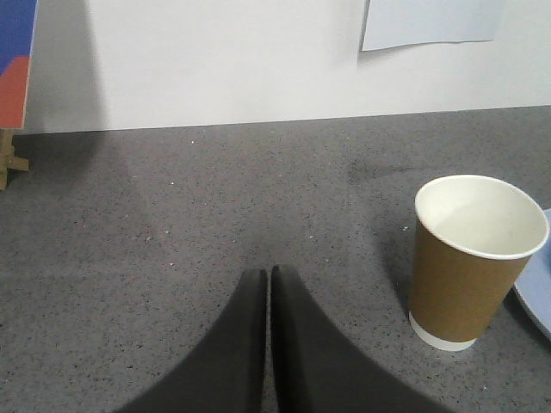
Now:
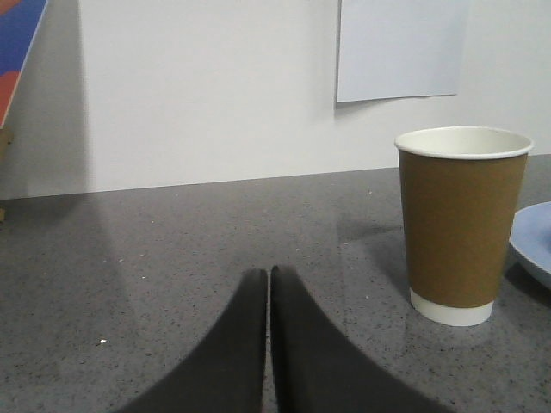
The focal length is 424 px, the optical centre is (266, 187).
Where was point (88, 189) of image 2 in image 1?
[104, 127]
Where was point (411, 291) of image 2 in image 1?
[410, 313]
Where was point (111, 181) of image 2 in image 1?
[126, 118]
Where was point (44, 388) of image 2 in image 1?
[102, 396]
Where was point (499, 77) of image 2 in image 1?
[544, 22]
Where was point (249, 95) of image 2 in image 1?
[268, 35]
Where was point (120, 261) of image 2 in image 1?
[147, 239]
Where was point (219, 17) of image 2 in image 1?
out of view
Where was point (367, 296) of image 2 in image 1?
[370, 306]
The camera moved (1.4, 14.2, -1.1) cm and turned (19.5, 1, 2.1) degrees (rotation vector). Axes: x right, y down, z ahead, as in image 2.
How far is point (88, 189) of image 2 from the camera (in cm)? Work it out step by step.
Match in image 1: (104, 127)
Lens distortion: small
With the camera's turn undone = (104, 127) rotated by (-19.5, -1, -2.1) degrees = (94, 279)
Parallax in y = 279 − 189 = 90 px
Pixels from centre = 279 − 187 = 92 px
Depth = (focal length × move down − pixels from centre × move ahead) / parallax = (424 × 14.2 − 92 × (-1.1)) / 90 = (6020.8 − (-101.2)) / 90 = 6122 / 90 = 68.0 cm
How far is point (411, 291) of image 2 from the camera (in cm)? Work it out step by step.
Match in image 1: (410, 313)
Lens distortion: small
With the camera's turn undone = (410, 313) rotated by (-19.5, -1, -2.1) degrees = (435, 487)
Parallax in y = 487 − 291 = 196 px
Pixels from centre = 487 − 187 = 300 px
Depth = (focal length × move down − pixels from centre × move ahead) / parallax = (424 × 14.2 − 300 × (-1.1)) / 196 = (6020.8 − (-330)) / 196 = 6350.8 / 196 = 32.4 cm
